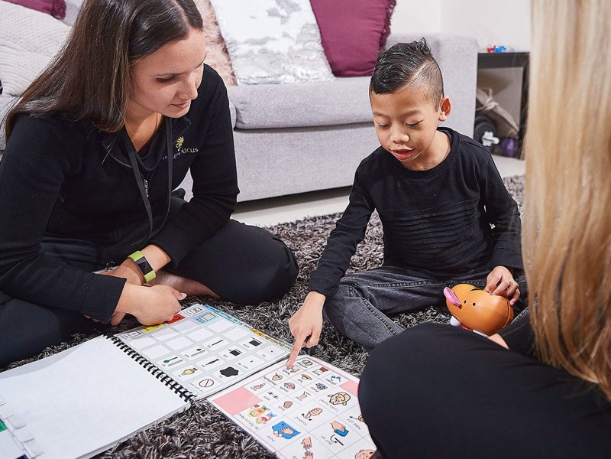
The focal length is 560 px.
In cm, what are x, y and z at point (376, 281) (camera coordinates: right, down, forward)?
(14, 10, 111)

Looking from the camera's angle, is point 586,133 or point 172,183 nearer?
point 586,133

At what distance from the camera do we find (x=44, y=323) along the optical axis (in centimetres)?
100

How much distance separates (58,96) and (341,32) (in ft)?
5.46

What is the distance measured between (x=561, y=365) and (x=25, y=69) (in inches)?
63.7

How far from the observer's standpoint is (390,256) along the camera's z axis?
1177 millimetres

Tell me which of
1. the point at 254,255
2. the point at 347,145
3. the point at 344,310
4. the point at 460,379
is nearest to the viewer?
the point at 460,379

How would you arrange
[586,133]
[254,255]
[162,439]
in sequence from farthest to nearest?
1. [254,255]
2. [162,439]
3. [586,133]

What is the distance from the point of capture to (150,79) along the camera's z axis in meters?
0.90

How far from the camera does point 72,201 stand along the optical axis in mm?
1070

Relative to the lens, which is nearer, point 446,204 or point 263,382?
point 263,382

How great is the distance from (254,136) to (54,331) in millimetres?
1049

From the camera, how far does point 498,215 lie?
3.60 ft

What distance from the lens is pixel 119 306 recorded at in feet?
3.25

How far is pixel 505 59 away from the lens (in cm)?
280

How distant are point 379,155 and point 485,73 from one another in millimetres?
2350

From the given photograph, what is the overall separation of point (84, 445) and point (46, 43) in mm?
1414

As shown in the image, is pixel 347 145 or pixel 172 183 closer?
pixel 172 183

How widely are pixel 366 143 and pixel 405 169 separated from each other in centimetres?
111

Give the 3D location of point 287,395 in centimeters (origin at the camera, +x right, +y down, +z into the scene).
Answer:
(-3, 25, 85)

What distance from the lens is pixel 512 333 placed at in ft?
2.16

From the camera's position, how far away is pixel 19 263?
950mm

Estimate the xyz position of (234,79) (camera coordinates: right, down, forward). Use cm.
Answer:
(-27, -58, 216)
